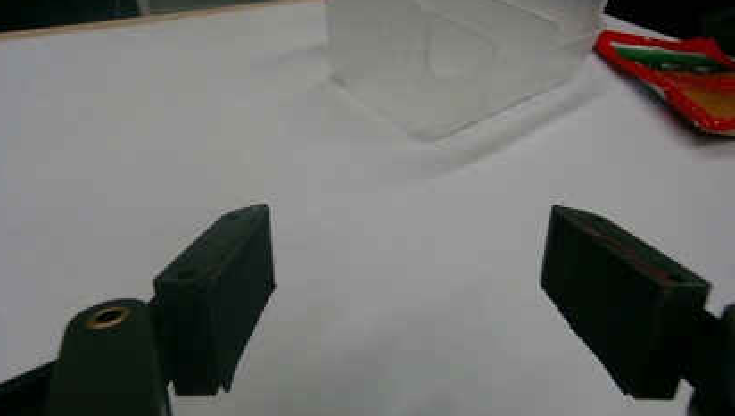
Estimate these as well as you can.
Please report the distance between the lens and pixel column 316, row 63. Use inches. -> 13.8 inches
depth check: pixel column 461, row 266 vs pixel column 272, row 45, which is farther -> pixel column 272, row 45
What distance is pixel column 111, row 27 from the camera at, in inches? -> 14.4 inches
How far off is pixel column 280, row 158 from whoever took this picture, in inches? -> 10.0 inches
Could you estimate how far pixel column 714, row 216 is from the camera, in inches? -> 9.8 inches
